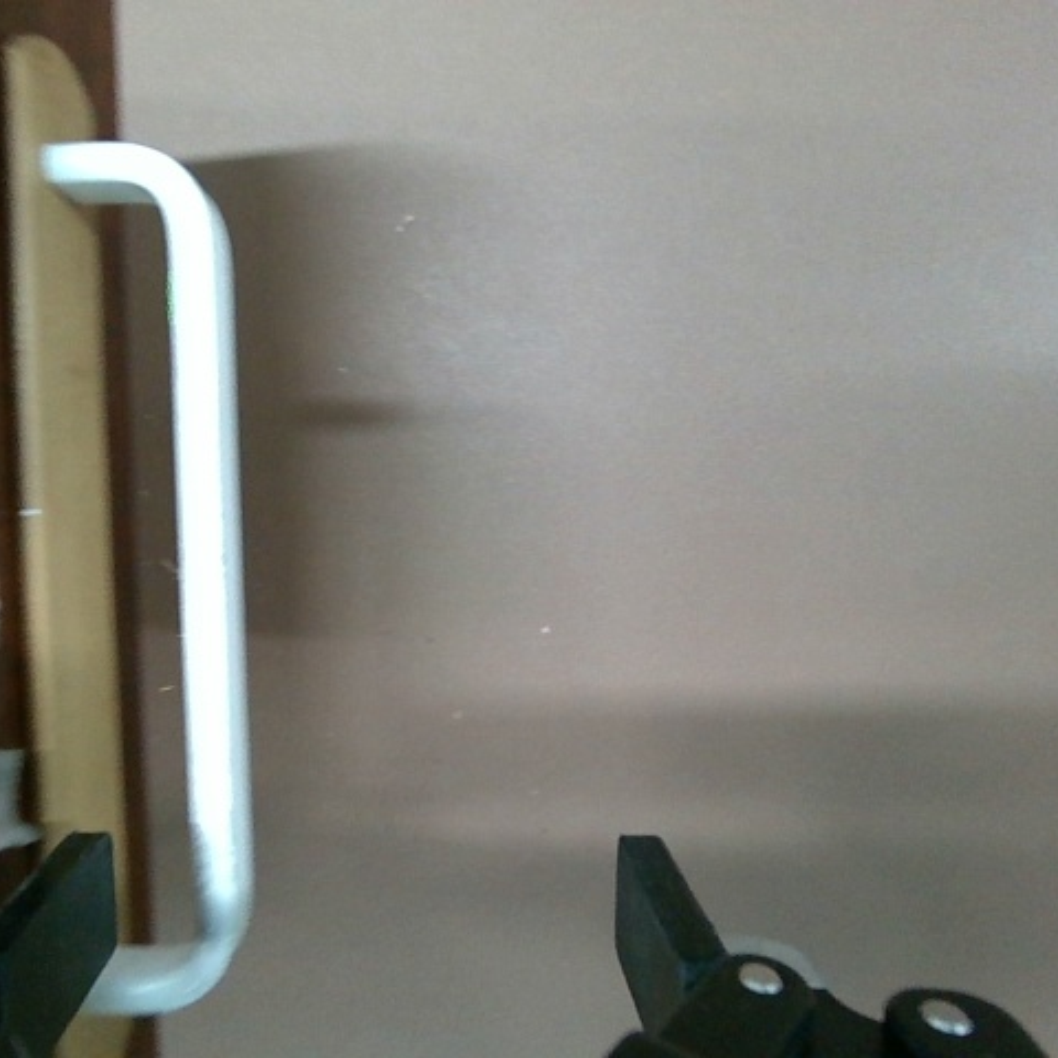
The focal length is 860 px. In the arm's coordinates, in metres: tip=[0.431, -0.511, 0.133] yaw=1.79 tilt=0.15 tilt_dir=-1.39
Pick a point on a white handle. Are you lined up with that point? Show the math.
White handle: at (206, 554)
Going straight down, the gripper lands at: (452, 680)
Gap right in the picture ≈ -0.028 m
Gap up in the picture ≈ 0.061 m
Picture right, in the arm's axes = (cos(yaw), sin(yaw)) = (cos(1.79), sin(1.79)) = (-0.217, 0.976)
Picture up, in the arm's axes = (-sin(yaw), cos(yaw)) = (-0.976, -0.217)
Move = gap right * picture right + gap up * picture up = -0.028 * (-0.217, 0.976) + 0.061 * (-0.976, -0.217) = (-0.053, -0.041) m
New position = tip + move = (0.431, -0.511) + (-0.053, -0.041) = (0.378, -0.552) m
Length of the move = sqrt((-0.053)^2 + (-0.041)^2) = 0.067 m
Lined up (within 0.02 m)? 0.067 >= 0.02, so no
